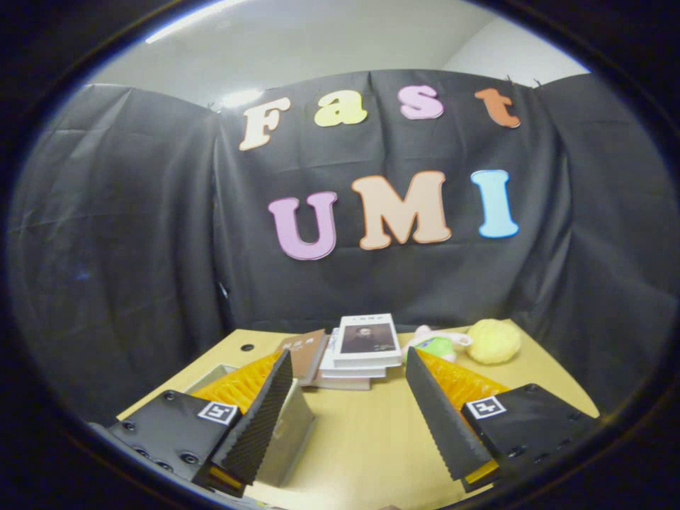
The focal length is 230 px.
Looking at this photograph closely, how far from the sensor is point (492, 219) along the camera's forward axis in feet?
2.558

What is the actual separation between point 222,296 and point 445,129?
1.384m

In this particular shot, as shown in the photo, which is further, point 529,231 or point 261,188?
point 261,188

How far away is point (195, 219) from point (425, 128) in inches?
45.62

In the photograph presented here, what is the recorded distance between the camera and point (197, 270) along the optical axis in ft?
3.151

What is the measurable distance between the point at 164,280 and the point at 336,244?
2.565 ft

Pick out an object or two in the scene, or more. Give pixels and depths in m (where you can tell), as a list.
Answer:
- yellow fuzzy ball (492, 341): 0.495 m
- small green-and-pink plush toy (436, 344): 0.517 m
- brown book (307, 352): 0.606 m
- light wooden table (360, 440)

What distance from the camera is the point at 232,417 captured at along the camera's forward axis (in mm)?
61

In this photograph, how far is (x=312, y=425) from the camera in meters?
0.380

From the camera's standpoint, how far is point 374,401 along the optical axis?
45.0 cm

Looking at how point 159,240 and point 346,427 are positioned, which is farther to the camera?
point 159,240

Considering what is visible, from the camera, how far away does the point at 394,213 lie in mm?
887

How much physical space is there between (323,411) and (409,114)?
124.9 cm

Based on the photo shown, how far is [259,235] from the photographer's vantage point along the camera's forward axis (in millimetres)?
1036

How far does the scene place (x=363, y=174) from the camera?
2.930ft

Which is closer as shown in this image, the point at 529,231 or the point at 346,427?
the point at 346,427

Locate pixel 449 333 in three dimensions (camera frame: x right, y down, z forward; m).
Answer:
(0.296, 0.245, 0.548)

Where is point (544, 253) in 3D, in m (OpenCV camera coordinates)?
(0.882, -0.018, 0.720)
